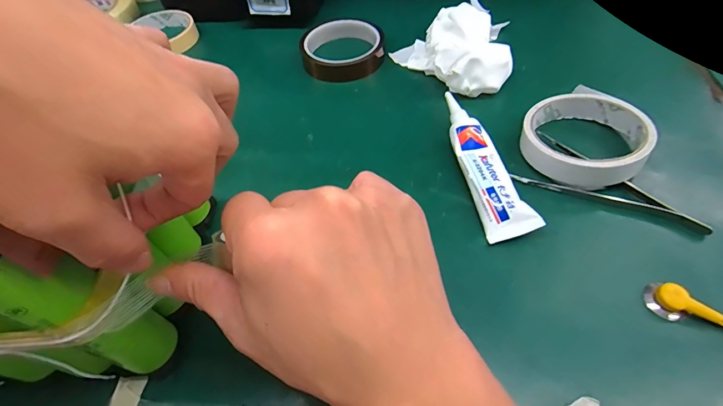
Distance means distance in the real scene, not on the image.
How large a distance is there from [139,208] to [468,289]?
0.667ft

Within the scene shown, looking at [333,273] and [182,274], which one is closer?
[333,273]

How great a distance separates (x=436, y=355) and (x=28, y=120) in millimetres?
145

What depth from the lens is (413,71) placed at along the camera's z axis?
0.391 metres

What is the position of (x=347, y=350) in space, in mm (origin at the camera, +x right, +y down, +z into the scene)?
(-5, 52, 130)

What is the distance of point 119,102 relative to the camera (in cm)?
11.1

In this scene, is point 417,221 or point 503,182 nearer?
point 417,221

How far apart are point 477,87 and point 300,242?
280mm

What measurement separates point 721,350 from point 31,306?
34.3 centimetres

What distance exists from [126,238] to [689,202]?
369 mm

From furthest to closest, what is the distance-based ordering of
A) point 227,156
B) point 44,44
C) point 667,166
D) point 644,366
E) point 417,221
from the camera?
point 667,166
point 644,366
point 227,156
point 417,221
point 44,44

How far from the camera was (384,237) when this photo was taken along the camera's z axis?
0.143 metres

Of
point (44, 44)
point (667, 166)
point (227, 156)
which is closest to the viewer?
point (44, 44)

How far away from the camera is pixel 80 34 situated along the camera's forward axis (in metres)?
0.107

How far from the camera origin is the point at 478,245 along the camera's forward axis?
10.44 inches

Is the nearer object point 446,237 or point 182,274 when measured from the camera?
point 182,274

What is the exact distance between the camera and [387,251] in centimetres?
14.1

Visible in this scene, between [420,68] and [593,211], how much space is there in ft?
0.703

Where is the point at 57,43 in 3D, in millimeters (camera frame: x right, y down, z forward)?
(-83, -43, 101)

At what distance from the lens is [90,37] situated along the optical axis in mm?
108

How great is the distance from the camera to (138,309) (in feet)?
0.597

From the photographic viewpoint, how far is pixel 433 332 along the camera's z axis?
0.470 feet

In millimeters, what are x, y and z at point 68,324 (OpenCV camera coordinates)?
(-127, 53, 161)
